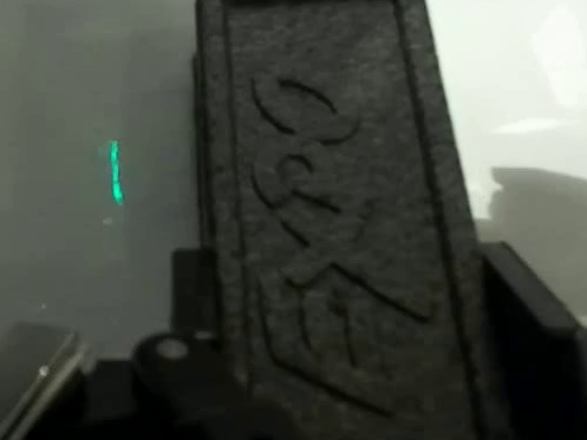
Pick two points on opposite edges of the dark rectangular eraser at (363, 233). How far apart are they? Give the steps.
Actual size ≈ 5.0 cm
Endpoints: (213, 265), (470, 211)
Size in the image = sqrt((470 - 213)^2 + (265 - 211)^2) = 263 px
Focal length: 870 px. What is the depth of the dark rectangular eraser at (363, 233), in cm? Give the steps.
Distance from the camera = focal length * actual size / size in the image = 870 * 5.0 / 263 = 16.5 cm
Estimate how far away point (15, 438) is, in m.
0.10
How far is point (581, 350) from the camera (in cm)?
12.5
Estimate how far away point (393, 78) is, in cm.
18.1
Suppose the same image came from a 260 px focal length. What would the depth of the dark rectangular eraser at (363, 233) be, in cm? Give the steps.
Distance from the camera = focal length * actual size / size in the image = 260 * 5.0 / 263 = 4.9 cm
